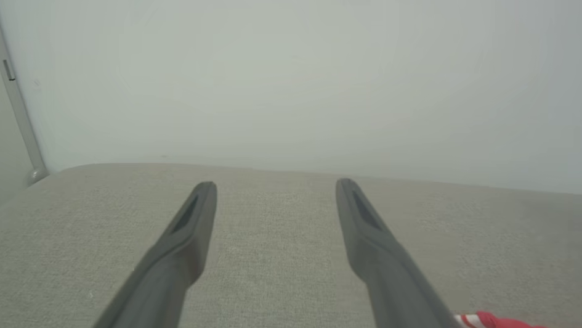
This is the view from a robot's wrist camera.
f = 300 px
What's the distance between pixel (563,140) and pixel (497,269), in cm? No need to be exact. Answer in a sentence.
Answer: The direct distance between pixel (563,140) and pixel (497,269) works out to 52 centimetres.
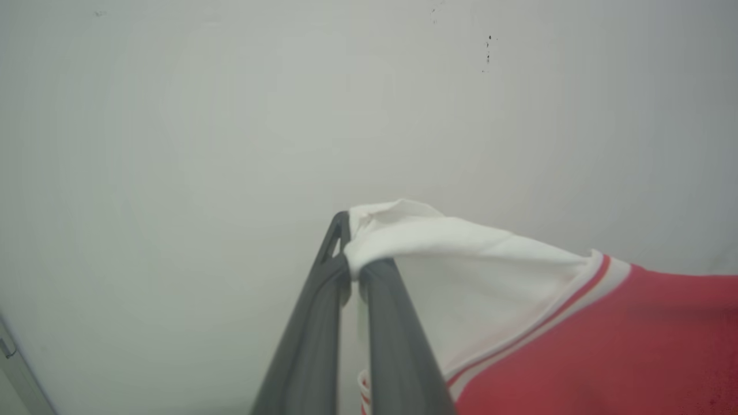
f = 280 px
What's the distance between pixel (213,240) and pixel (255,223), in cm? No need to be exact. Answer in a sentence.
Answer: The direct distance between pixel (213,240) and pixel (255,223) works out to 6 centimetres.
